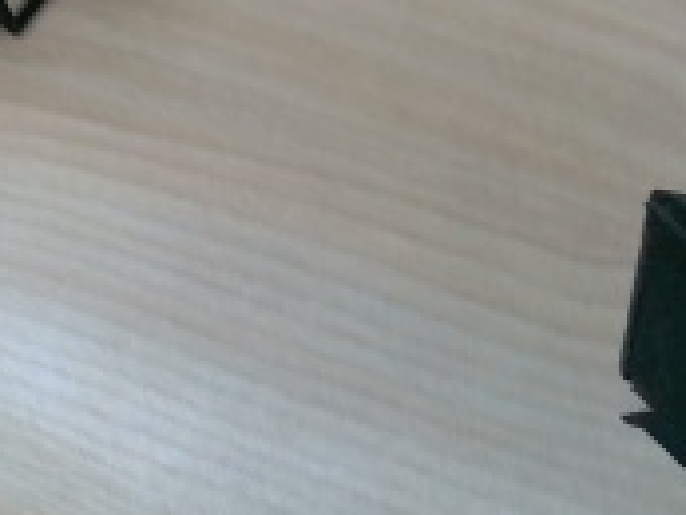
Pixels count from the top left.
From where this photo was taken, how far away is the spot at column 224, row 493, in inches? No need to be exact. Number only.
7
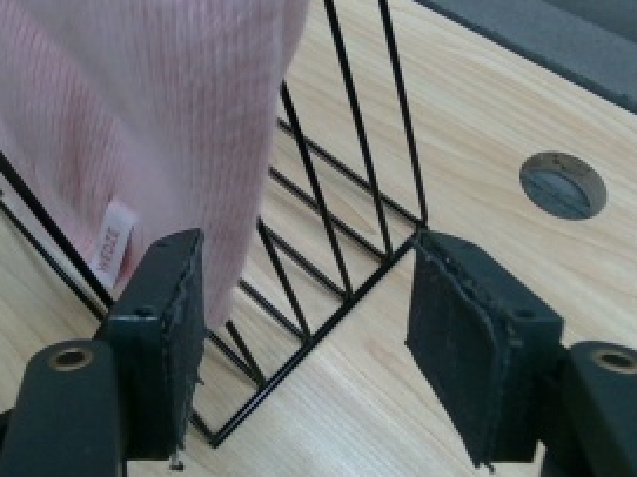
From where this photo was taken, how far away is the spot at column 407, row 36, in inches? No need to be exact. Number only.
15
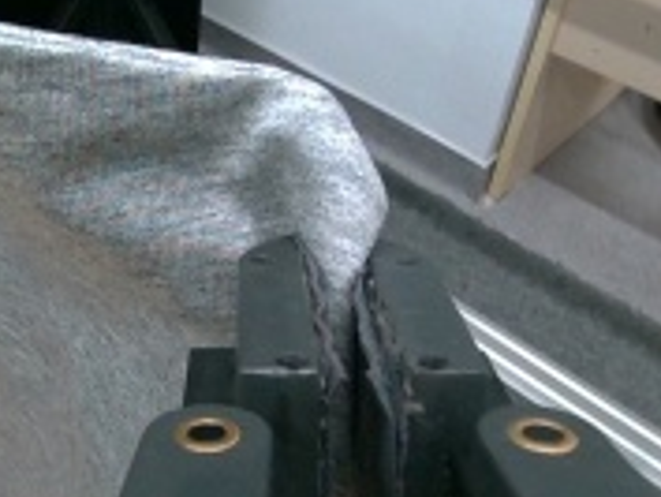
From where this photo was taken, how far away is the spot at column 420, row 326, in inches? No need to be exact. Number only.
3
